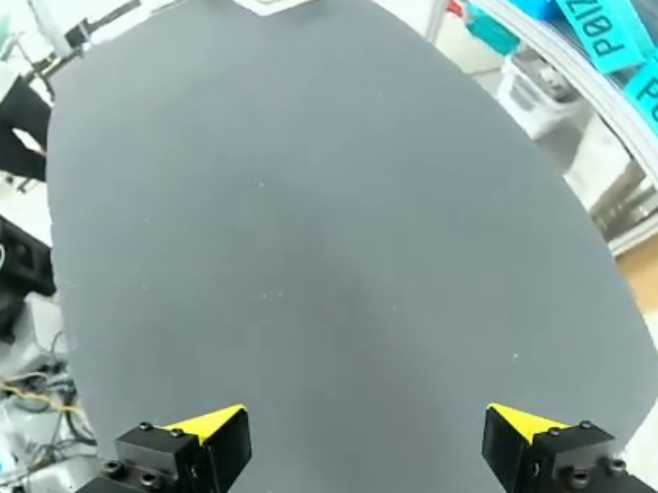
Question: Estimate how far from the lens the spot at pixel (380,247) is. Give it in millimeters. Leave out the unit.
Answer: 347

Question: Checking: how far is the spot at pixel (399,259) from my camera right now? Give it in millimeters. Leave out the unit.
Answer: 341

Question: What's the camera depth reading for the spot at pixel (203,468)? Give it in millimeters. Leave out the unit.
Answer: 72

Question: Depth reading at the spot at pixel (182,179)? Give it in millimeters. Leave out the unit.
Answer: 385

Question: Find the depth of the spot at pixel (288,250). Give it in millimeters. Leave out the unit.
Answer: 346

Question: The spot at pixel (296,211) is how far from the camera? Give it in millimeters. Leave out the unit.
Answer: 364

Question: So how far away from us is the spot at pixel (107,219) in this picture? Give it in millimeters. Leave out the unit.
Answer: 369

